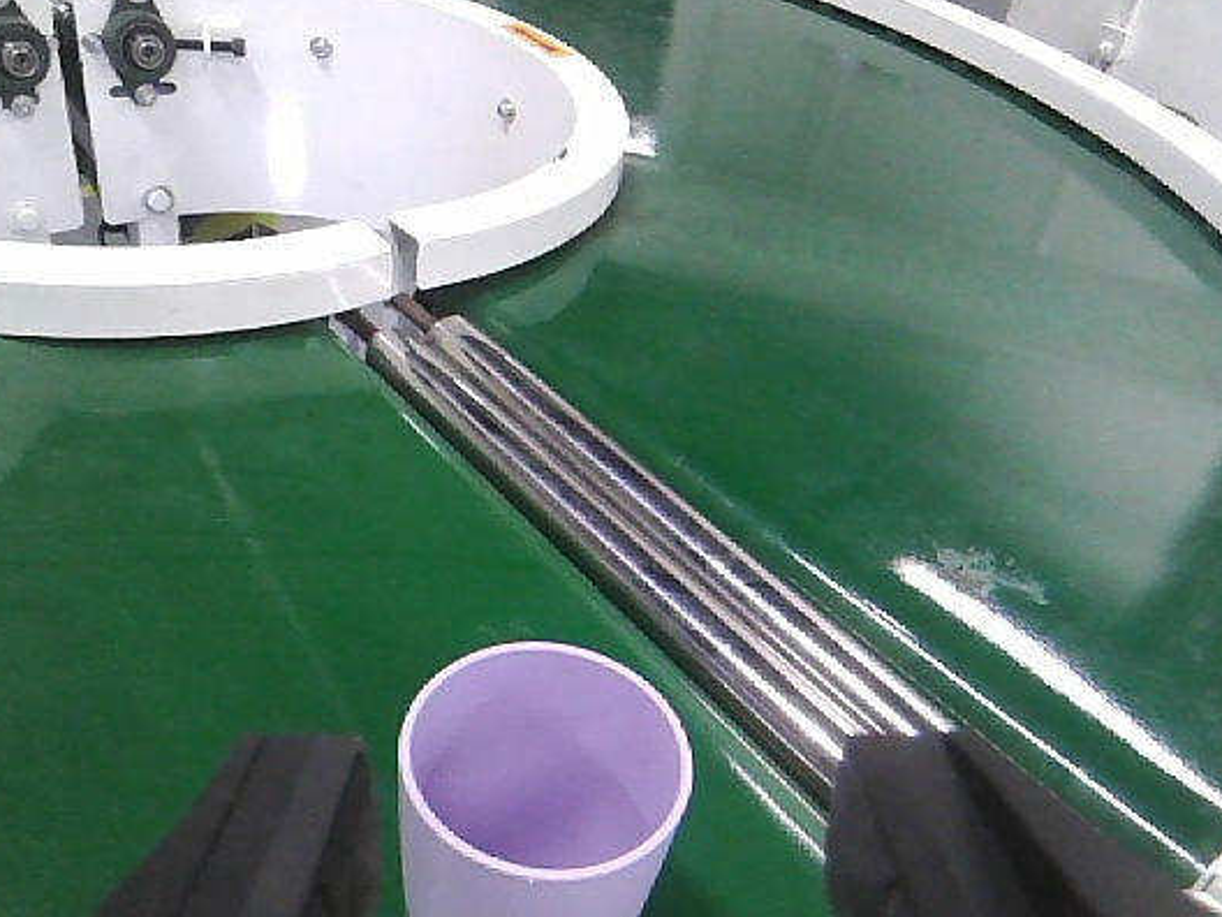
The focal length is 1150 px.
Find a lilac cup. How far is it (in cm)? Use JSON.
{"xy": [545, 760], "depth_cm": 35.4}
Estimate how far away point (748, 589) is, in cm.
52.5
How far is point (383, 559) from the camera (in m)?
0.506
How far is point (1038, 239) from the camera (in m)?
0.893
